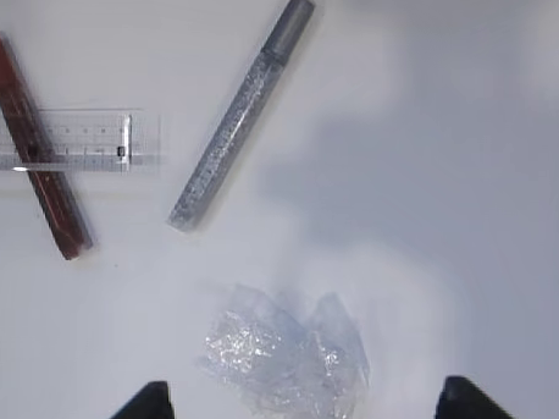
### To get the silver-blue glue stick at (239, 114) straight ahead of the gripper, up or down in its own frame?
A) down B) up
B) up

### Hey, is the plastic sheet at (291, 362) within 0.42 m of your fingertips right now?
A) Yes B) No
A) Yes

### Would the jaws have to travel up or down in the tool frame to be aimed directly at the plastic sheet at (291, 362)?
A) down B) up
A) down

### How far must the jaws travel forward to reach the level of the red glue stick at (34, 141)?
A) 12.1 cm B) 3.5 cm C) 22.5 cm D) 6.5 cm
C) 22.5 cm

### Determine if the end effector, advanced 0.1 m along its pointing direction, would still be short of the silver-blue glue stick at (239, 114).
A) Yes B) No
A) Yes

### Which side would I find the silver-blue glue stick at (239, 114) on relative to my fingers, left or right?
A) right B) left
B) left

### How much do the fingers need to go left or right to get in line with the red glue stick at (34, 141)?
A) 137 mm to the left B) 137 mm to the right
A) 137 mm to the left

